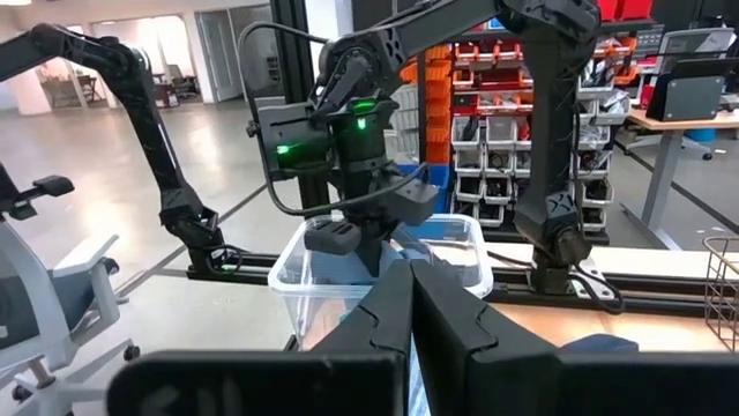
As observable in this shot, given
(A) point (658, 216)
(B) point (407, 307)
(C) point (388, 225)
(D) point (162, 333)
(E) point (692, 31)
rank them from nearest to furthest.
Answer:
(B) point (407, 307) < (C) point (388, 225) < (D) point (162, 333) < (A) point (658, 216) < (E) point (692, 31)

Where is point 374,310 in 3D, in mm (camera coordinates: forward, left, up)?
(72, -1, -19)

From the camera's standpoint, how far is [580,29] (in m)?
0.40

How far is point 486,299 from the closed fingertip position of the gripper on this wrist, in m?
0.53

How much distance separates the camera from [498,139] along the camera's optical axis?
2.12m

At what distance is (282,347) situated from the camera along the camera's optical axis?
1662 millimetres

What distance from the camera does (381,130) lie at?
40.1cm

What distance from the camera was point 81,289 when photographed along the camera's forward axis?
3.762 ft

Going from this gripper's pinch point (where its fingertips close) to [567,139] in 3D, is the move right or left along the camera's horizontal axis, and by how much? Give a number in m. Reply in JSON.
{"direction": "right", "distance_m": 0.243}

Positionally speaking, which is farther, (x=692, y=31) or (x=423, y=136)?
(x=692, y=31)

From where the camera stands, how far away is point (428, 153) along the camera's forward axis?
8.647 feet

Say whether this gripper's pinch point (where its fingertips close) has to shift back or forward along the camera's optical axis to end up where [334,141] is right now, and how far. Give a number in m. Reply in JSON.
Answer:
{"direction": "forward", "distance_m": 0.288}

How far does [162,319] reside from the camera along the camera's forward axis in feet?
6.16

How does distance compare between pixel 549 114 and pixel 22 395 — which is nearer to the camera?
pixel 549 114

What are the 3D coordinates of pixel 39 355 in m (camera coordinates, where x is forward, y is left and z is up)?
(1.016, 0.913, -0.401)

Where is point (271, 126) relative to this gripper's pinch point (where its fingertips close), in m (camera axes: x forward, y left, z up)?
(0.260, 0.109, 0.101)

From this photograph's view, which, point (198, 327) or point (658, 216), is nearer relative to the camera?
point (198, 327)

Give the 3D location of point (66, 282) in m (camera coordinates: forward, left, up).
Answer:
(1.103, 0.912, -0.218)

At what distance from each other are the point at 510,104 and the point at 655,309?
173.9cm

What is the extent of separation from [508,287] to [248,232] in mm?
2352

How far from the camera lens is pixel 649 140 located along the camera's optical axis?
359.3cm

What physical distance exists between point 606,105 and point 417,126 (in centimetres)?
113.0

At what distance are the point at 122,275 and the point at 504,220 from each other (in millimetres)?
2380

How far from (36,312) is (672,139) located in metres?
2.94

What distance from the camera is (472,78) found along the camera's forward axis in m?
2.13

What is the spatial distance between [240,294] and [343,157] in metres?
1.85

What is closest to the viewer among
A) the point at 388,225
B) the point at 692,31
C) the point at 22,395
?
the point at 388,225
